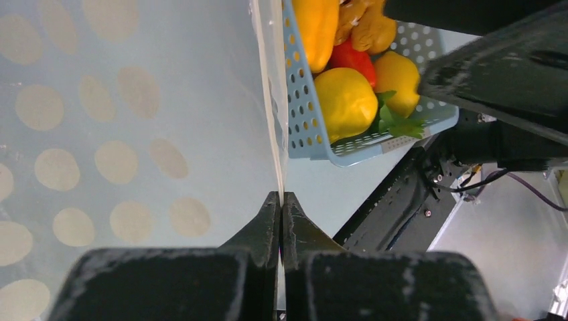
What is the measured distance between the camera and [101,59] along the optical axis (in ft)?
0.770

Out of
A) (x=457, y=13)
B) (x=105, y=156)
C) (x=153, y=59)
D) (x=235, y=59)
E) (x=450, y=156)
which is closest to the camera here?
(x=457, y=13)

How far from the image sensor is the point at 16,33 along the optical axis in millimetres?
210

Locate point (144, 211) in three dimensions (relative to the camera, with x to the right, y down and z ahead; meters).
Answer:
(-0.120, 0.043, 0.243)

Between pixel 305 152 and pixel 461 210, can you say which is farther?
pixel 461 210

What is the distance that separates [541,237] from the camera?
2.013ft

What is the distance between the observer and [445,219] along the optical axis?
443mm

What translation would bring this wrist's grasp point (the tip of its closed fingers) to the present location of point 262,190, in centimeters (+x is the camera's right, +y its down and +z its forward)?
(-2.2, 1.2, 15.0)

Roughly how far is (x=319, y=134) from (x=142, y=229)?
169mm

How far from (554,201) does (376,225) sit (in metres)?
0.582

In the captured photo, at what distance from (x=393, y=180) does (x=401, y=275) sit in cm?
38.5

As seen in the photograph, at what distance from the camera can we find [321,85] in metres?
0.288

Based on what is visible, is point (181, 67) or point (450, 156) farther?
point (450, 156)

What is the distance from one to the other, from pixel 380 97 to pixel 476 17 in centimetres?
14.4

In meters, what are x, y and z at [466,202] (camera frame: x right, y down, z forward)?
(0.303, 0.071, 0.479)

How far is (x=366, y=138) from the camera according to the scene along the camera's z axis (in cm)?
32.6

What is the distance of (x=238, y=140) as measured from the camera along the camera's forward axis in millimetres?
289

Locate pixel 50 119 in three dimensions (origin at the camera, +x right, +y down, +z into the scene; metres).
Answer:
(-0.178, -0.031, 0.215)

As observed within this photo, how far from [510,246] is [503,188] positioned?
111 mm

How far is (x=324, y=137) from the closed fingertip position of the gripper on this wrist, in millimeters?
103

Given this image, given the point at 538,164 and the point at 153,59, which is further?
the point at 538,164

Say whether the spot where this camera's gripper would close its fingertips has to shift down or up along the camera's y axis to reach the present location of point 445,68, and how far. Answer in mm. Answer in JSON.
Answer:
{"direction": "up", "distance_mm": 52}

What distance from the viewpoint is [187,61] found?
270mm

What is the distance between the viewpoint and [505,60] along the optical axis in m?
0.096

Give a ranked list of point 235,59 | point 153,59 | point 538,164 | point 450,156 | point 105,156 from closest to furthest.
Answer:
1. point 105,156
2. point 153,59
3. point 235,59
4. point 538,164
5. point 450,156

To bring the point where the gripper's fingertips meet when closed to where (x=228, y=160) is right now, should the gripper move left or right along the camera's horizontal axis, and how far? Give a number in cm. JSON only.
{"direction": "left", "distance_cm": 5.5}

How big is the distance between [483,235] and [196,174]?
504mm
